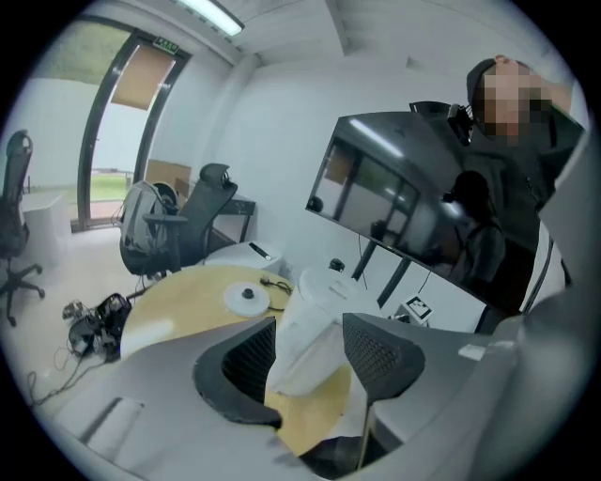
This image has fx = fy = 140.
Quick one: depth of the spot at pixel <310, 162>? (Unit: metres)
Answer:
The spot at pixel <310, 162> sits 1.122 metres from the camera.
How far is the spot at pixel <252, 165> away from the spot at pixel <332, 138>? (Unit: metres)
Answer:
The segment joining the spot at pixel <252, 165> and the spot at pixel <332, 138> has a length of 0.945 metres.
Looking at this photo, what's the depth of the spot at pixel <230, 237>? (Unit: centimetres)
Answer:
Looking through the camera, the spot at pixel <230, 237> is about 155.0 centimetres away.
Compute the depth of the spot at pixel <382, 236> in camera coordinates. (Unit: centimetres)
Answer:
In camera coordinates, the spot at pixel <382, 236> has a depth of 60.6 centimetres.
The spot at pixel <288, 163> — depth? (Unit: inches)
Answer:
Seen from the camera, the spot at pixel <288, 163> lies at a depth of 47.4 inches.
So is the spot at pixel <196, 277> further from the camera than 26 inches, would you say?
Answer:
no
